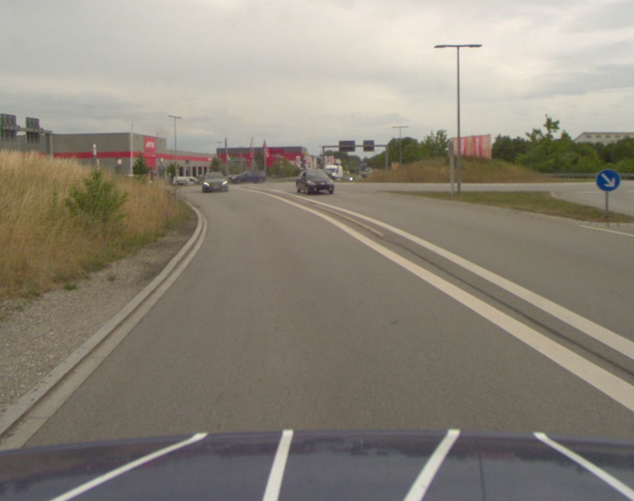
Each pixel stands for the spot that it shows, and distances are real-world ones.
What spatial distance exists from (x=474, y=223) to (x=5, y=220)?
11.6 metres

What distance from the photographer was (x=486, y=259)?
9100 millimetres

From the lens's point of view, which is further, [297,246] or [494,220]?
[494,220]

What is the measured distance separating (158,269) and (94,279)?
1.21m

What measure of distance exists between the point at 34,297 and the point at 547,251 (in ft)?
28.9

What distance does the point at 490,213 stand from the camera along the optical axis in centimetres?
1674

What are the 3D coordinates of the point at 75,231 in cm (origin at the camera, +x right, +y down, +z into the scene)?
(-467, -37, 920)

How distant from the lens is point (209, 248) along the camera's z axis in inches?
456

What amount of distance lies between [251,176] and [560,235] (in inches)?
2015

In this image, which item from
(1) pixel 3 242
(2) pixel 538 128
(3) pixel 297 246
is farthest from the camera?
(2) pixel 538 128

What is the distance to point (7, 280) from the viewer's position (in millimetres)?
6589

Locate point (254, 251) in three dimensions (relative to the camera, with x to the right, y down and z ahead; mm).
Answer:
(-1450, -15, 11028)

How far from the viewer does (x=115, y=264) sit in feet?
29.5

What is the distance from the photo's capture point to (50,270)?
24.7 ft

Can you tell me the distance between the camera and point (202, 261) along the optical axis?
32.7 ft

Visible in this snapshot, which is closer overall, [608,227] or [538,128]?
[608,227]

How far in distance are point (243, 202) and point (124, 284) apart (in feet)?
63.0

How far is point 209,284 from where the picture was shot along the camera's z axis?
790 cm

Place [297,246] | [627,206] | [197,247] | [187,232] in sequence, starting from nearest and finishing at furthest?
[297,246]
[197,247]
[187,232]
[627,206]

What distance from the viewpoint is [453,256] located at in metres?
9.51

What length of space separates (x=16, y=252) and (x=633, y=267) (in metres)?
9.67

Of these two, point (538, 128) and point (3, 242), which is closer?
point (3, 242)

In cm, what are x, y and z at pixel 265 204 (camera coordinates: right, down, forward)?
(-274, -238, 2476)
